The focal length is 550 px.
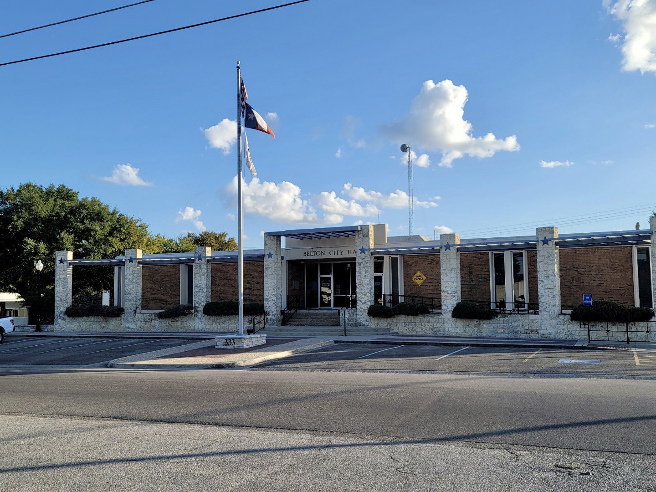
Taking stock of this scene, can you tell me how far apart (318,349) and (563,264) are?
12903 mm

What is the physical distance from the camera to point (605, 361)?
15377mm

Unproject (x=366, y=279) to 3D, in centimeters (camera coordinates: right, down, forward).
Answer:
(188, 165, 2669)

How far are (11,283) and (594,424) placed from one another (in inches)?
1530

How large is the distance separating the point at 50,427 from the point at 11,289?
115 feet

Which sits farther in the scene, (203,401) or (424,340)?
(424,340)

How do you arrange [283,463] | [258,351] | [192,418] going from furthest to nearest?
[258,351] → [192,418] → [283,463]

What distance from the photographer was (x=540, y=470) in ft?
19.1

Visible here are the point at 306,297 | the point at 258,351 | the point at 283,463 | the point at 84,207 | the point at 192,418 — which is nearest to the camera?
the point at 283,463

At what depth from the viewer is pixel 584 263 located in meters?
25.3

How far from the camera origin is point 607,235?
22.0 meters

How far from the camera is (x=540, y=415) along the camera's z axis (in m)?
8.27

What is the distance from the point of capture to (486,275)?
27.5m

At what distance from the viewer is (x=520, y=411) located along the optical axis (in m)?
8.63

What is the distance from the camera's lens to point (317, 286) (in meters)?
33.2

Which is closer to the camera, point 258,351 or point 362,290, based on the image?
point 258,351

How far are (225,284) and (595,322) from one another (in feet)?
64.0

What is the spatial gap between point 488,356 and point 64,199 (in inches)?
1361

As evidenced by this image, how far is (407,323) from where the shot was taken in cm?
2570

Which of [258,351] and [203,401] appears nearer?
[203,401]

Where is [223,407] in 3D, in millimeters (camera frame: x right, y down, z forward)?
(-1810, 2808, 9555)

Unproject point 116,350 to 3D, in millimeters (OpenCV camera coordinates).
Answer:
(-8190, 4058, 21291)

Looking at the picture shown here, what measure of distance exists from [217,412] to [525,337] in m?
17.1
